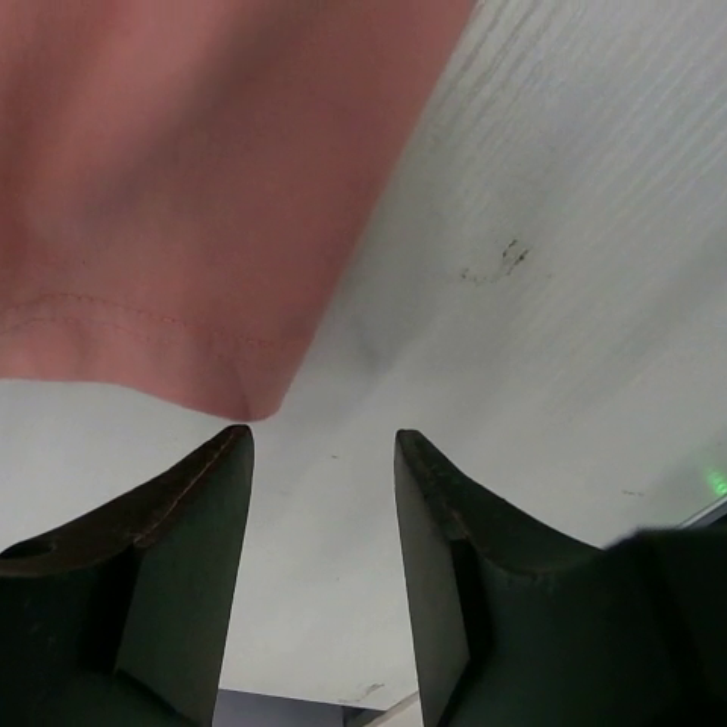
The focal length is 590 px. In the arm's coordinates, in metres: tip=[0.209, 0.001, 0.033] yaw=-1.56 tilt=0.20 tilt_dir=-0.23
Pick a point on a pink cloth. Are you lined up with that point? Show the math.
Pink cloth: pixel (124, 193)
Where the gripper would land: (322, 384)
Gap right in the image: about -0.040 m
Gap up in the image: about 0.059 m
Image right, in the arm's axes = (cos(yaw), sin(yaw)) = (cos(-1.56), sin(-1.56)) = (0.011, -1.000)
Image up, in the arm's axes = (-sin(yaw), cos(yaw)) = (1.000, 0.011)
Move = gap right * image right + gap up * image up = -0.040 * (0.011, -1.000) + 0.059 * (1.000, 0.011) = (0.059, 0.041) m
Goal = tip + move = (0.209, 0.001) + (0.059, 0.041) = (0.268, 0.042) m
Distance to move = sqrt(0.059^2 + 0.041^2) = 0.072 m
Lined up (within 0.02 m)? 0.072 >= 0.02, so no
